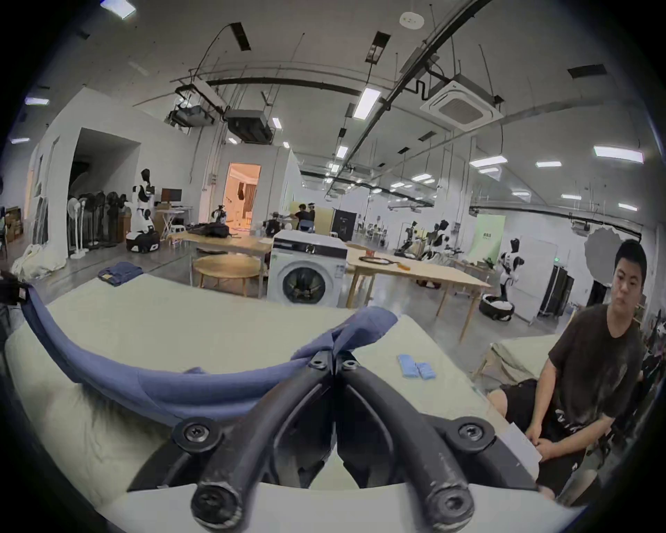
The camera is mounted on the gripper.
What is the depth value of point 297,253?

1469 millimetres.

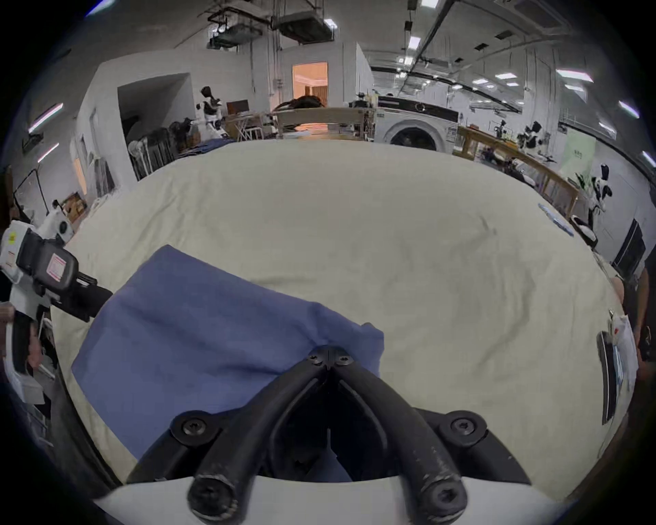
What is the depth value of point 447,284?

162 millimetres.

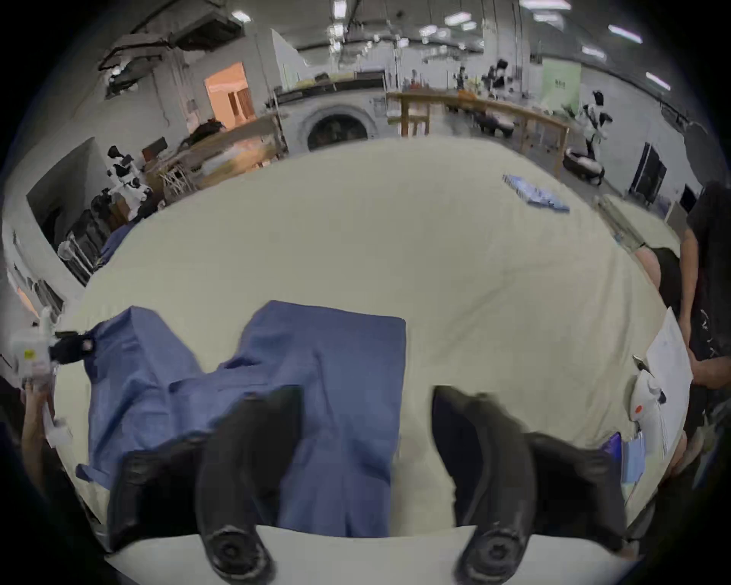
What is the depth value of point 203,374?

186 millimetres.

